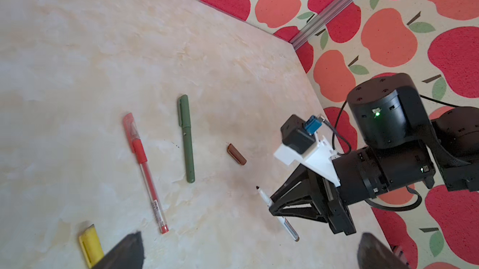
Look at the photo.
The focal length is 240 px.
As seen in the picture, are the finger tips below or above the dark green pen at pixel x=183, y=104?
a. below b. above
a
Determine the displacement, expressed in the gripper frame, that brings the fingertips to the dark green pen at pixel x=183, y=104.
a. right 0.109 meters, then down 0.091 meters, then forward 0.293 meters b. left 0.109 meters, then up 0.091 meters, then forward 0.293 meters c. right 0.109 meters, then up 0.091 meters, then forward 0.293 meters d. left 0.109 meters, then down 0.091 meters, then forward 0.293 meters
d
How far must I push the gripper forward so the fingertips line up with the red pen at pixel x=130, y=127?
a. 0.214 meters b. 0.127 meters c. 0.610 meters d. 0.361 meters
a
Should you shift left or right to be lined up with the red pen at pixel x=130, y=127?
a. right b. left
b
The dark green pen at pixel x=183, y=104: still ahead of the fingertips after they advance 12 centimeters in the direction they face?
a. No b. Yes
b
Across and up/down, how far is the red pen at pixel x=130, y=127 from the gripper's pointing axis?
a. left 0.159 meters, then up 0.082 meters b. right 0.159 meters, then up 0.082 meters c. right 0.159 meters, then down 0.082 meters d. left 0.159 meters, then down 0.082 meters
d
